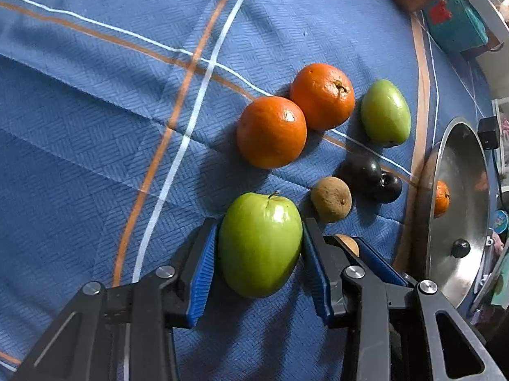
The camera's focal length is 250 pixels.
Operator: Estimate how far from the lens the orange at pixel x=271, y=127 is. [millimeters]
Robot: 110 millimeters
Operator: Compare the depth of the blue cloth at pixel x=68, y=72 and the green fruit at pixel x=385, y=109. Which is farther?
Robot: The green fruit
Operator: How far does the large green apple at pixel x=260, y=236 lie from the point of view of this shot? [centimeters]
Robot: 9.7 centimeters
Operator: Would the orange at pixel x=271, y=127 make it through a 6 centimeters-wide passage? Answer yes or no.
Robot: Yes
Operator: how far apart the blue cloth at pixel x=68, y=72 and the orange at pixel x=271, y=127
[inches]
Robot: 4.3 inches
